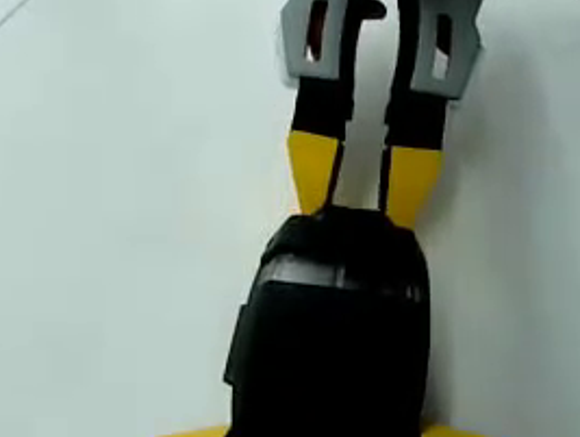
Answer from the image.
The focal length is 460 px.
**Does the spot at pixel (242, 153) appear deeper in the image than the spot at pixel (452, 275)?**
yes

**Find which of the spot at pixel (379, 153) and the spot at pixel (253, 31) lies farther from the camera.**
Looks like the spot at pixel (253, 31).

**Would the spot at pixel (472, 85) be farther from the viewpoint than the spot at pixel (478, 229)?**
yes

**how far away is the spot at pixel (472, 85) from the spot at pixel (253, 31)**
I'd say 16.6 cm.

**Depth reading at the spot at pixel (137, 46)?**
Close to 32.6 cm.

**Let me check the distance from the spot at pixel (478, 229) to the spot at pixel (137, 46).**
roughly 27.8 cm

